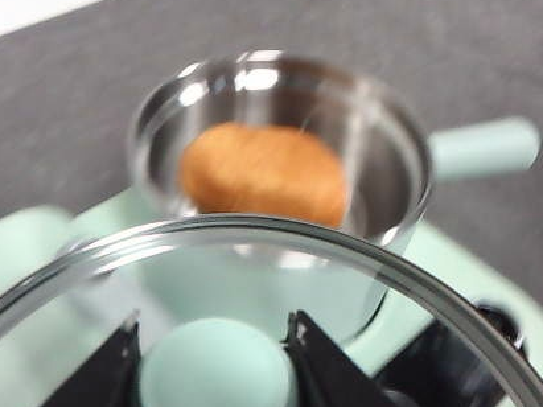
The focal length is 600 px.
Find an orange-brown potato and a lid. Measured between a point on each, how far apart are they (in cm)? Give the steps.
Orange-brown potato: pixel (276, 171), depth ~ 30.3 cm
Lid: pixel (444, 357), depth ~ 32.0 cm
Gap across the image ~ 13.4 cm
Depth gap = 32.0 - 30.3 = 1.7 cm
Total distance = sqrt(gap across the image**2 + depth gap**2) = sqrt(13.4**2 + 1.7**2) = 13.5 cm
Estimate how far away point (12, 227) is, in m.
0.34
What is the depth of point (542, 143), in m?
0.54
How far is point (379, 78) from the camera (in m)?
0.60
